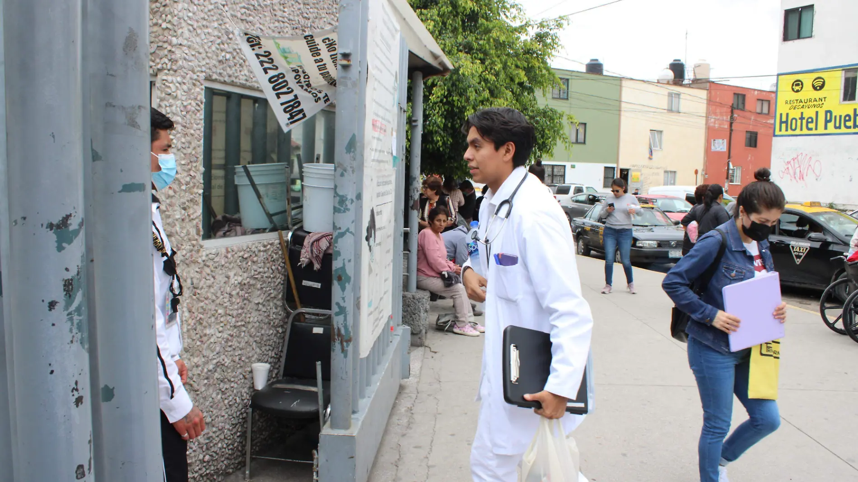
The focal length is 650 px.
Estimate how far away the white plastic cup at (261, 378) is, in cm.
387.5
